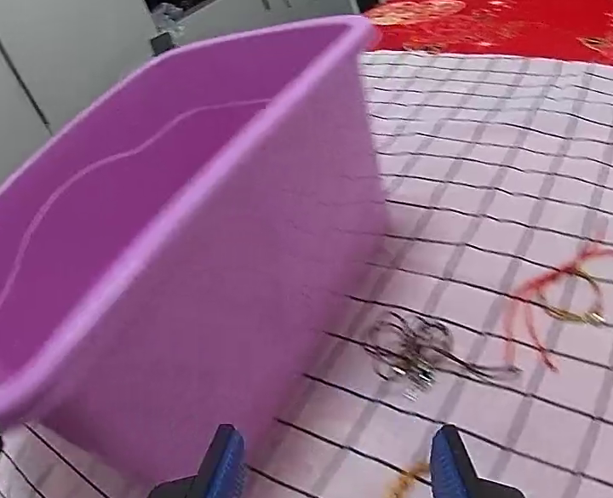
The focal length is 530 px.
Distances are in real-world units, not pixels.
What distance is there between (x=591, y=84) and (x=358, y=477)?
1.760ft

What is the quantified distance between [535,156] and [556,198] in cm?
7.2

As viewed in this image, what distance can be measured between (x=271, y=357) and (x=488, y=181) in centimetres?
27.4

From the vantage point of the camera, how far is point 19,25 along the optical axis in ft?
4.280

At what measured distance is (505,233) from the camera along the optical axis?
0.415 m

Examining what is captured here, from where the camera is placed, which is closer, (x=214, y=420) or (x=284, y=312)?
(x=214, y=420)

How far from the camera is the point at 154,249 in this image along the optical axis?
0.215 meters

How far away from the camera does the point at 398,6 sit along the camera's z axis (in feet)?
3.283

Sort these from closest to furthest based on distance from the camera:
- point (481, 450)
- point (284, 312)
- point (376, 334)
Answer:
point (481, 450), point (284, 312), point (376, 334)

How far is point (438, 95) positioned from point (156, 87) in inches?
13.71

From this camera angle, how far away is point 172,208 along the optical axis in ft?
0.761

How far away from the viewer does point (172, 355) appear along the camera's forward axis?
0.818 feet

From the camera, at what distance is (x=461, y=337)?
356 millimetres

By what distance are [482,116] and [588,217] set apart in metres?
0.209

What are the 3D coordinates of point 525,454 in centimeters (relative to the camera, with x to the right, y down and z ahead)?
(13.2, 12.1, 27.8)

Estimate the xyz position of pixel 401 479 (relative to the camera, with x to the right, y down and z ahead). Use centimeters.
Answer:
(5.7, 13.9, 29.1)

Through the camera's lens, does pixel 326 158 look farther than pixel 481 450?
Yes

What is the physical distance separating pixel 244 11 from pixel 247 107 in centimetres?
168.0

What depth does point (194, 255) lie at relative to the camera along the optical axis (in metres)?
0.247

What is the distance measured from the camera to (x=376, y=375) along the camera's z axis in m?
0.354

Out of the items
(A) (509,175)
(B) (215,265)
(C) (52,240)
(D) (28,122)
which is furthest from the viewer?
(D) (28,122)

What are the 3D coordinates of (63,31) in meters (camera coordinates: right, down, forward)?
(-0.760, -0.704, 1.420)

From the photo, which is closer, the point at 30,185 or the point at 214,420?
the point at 214,420
